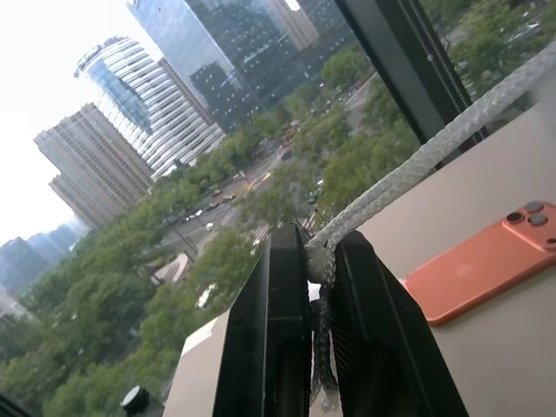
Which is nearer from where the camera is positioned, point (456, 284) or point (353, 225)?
point (353, 225)

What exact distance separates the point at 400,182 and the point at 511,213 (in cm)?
35.3

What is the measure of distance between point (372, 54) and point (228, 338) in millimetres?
960

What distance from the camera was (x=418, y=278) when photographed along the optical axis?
36.1 centimetres

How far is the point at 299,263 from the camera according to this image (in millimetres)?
72

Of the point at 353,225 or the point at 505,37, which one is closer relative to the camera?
the point at 353,225

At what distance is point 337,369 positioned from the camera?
69 millimetres

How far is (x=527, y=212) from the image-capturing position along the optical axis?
344 millimetres

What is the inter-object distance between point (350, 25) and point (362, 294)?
0.965 metres

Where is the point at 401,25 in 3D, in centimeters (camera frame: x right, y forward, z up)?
(28.1, 76.8, 41.3)

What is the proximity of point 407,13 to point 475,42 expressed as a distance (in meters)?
0.189

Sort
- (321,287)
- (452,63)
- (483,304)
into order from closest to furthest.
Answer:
(321,287), (483,304), (452,63)

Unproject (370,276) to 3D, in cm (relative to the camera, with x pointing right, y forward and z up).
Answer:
(1.9, 6.9, -1.4)

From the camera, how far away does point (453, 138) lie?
0.237 feet

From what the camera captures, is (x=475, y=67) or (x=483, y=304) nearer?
(x=483, y=304)

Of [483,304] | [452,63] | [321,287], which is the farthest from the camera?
[452,63]

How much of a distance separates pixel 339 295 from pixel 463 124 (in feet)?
0.145

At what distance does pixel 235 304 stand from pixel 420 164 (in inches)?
1.93

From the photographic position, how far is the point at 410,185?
7.7cm

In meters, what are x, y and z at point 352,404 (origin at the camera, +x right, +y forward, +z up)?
(0.014, 0.064, -0.037)

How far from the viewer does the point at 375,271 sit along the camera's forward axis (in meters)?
0.070

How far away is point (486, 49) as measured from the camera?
0.810 m

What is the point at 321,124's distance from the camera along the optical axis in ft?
3.015
